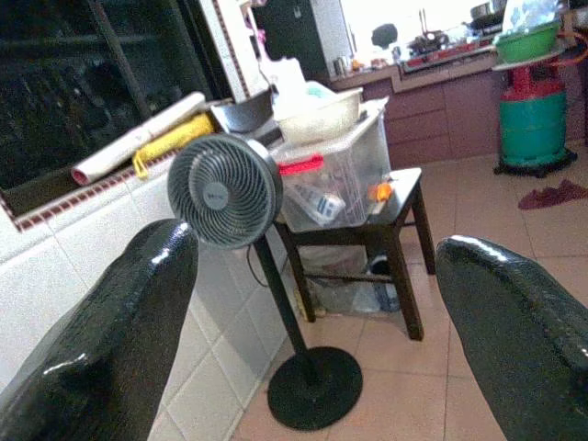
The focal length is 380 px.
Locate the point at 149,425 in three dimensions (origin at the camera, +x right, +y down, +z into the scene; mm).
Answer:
(-29, 41, 73)

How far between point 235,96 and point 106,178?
57.5 cm

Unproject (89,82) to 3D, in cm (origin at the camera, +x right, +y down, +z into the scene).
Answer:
(-48.9, -32.1, 87.2)

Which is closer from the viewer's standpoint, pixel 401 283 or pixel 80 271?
pixel 80 271

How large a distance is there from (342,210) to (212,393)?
23.54 inches

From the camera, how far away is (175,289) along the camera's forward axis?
0.082 m

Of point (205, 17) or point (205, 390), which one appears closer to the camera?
point (205, 390)

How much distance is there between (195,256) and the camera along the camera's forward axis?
0.099 meters

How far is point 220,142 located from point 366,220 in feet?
1.538

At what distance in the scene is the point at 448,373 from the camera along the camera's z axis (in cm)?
102.1

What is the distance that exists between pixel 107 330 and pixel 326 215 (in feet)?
3.253

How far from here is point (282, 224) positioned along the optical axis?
1.121 metres

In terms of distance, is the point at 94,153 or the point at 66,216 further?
the point at 94,153

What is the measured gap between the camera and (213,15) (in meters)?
1.156

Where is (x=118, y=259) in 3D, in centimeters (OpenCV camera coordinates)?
(-3.7, 0.8, 7.7)

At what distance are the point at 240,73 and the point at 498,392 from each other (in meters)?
1.302

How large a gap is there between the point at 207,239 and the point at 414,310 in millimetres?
667

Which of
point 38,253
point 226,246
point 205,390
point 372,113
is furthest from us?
point 372,113

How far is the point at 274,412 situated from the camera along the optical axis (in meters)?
1.053

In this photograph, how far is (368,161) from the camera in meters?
1.079

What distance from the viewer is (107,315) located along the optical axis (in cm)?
6.0

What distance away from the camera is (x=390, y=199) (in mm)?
1111

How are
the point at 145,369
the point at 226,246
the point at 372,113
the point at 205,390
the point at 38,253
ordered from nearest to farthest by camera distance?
the point at 145,369, the point at 38,253, the point at 226,246, the point at 205,390, the point at 372,113
